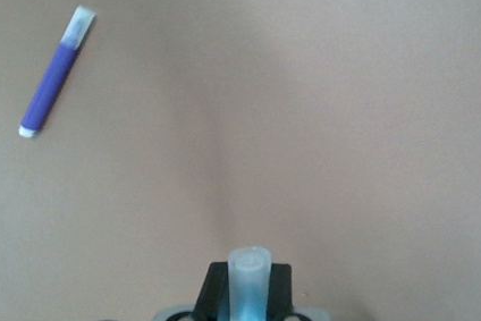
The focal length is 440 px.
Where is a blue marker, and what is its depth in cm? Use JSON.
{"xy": [56, 74], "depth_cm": 39.6}
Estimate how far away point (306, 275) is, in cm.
35.4
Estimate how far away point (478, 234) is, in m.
0.318
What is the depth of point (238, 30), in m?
0.358
